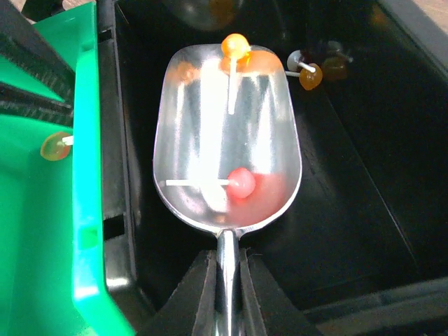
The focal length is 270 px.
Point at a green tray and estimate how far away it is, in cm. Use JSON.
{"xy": [53, 293], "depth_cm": 16.1}
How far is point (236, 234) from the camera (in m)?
0.087
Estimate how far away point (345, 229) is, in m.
0.138
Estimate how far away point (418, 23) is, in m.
0.097
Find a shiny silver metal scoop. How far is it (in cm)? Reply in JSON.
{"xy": [204, 141], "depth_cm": 11.9}
